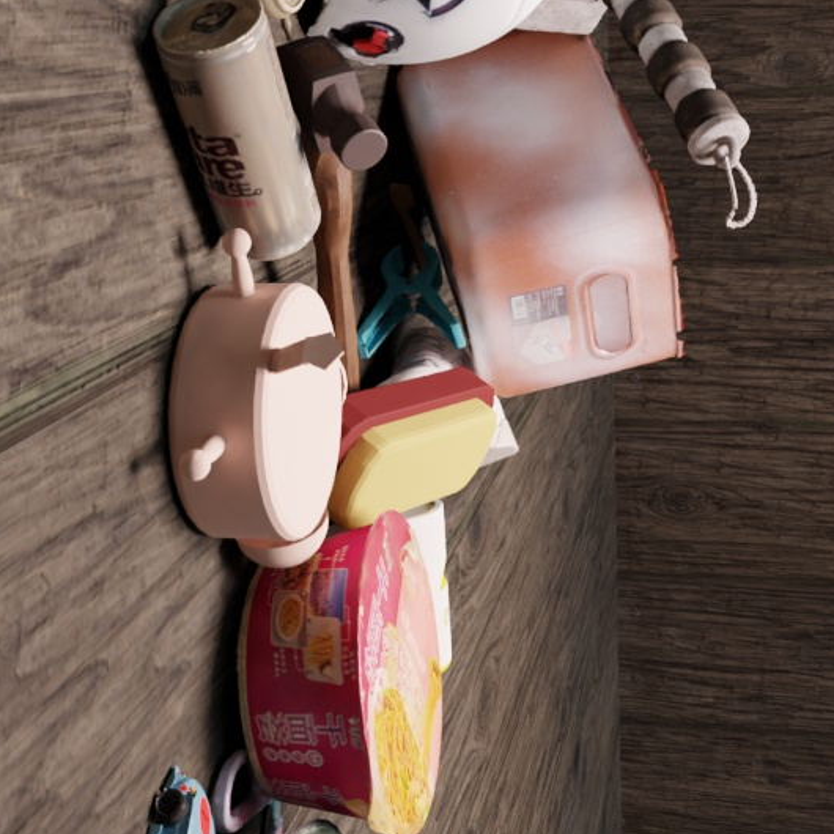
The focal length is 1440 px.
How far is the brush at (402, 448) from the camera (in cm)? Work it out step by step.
Edges: (340, 447), (491, 447)
Actual size across the line of sight ≈ 9.3 cm
Size in pixels = 491 - 340 = 151 px
Distance = focal length × actual size / size in pixels = 1440 × 9.3 / 151 = 88.7 cm
